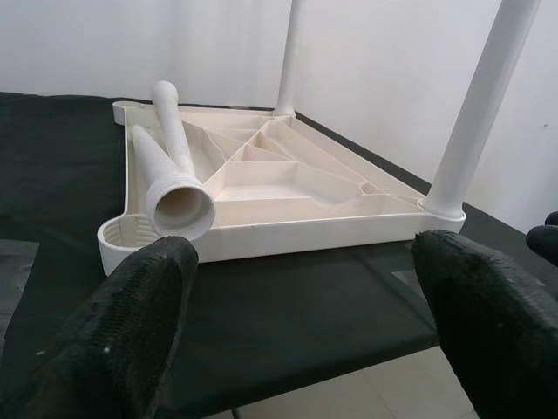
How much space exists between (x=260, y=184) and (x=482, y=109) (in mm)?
247

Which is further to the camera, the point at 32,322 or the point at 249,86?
the point at 249,86

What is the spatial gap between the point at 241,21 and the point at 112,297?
0.907m

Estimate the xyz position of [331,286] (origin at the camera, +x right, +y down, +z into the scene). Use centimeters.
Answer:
(4.0, 6.3, 30.1)

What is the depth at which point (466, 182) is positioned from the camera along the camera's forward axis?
0.359 m

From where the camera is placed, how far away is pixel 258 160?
1.573 feet

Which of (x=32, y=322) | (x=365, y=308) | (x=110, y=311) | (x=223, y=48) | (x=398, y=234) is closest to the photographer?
(x=110, y=311)

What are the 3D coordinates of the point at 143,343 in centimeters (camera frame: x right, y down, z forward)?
(-2.6, 2.4, 6.5)

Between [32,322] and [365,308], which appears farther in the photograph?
[365,308]

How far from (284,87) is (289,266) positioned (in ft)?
1.666

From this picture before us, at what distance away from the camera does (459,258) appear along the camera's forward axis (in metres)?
0.077

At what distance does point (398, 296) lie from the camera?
305mm

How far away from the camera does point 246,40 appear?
0.861 m

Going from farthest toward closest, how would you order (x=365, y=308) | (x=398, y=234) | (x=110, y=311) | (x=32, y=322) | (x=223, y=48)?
(x=223, y=48)
(x=398, y=234)
(x=365, y=308)
(x=32, y=322)
(x=110, y=311)

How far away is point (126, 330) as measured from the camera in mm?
61

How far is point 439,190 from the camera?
1.222ft

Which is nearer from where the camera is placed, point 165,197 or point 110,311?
point 110,311

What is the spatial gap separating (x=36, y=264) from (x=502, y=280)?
0.988 ft

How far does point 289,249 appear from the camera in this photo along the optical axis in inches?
12.37

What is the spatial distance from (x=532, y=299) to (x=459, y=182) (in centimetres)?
32.9

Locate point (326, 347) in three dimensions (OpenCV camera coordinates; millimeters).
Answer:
(29, 94, 246)

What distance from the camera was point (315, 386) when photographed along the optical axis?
8.92 inches

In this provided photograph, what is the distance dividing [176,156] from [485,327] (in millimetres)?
367
